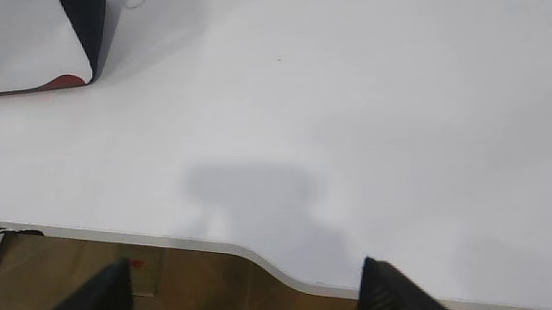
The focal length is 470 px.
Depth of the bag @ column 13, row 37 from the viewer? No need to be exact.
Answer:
That's 36 centimetres.
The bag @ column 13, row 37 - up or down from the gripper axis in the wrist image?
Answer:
Nudge it up.
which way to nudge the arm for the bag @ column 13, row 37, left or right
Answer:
Left, I think.
